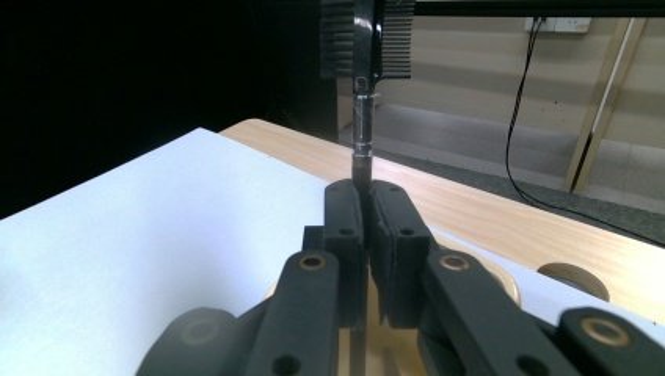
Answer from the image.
[request] Estimate the depth separation of the spot at pixel (457, 112) relative to the spot at pixel (521, 32).
[reply] About 0.29 metres.
[request] Depth-wise, the spot at pixel (546, 279) or the spot at pixel (526, 66): which comes first?
[reply] The spot at pixel (546, 279), I think.
[request] At what distance from the camera does the spot at pixel (276, 107) appear?
[reply] About 1.21 metres from the camera.
[request] Report the depth value at the spot at pixel (483, 79).
[reply] That's 1.25 metres.
[request] What's the camera depth reading for the spot at pixel (601, 195)?
[reply] Somewhere near 1.27 metres.
[request] What's the 3D distance the spot at pixel (457, 112) to the spot at pixel (276, 107)?
[reply] Close to 0.73 metres.
